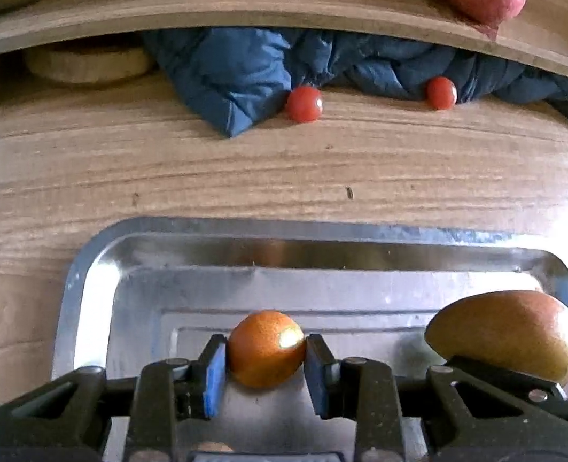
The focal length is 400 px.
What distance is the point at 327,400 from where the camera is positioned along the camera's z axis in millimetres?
109

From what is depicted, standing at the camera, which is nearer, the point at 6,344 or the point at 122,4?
the point at 6,344

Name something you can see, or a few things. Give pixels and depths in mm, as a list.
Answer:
- table [316,178]: 240 mm
- small orange [266,349]: 146 mm
- metal tray [86,274]: 174 mm

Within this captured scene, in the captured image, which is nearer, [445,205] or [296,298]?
[296,298]

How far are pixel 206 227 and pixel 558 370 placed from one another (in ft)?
0.581

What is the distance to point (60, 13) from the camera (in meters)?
0.203

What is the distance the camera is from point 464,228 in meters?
0.236

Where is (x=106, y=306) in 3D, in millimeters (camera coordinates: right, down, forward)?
(-88, 37, 180)

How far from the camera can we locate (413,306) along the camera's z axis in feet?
0.666

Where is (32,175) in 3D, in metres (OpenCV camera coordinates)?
(-0.161, -0.038, 0.217)

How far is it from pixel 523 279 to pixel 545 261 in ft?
0.069

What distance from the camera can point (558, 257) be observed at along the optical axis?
21.6cm

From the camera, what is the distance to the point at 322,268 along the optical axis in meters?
0.205

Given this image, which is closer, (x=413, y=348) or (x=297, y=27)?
(x=413, y=348)

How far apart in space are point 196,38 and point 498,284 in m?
0.244

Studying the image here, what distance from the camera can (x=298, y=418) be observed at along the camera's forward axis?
16.9cm

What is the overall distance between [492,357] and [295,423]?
0.304ft

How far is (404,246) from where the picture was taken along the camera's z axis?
0.677 feet
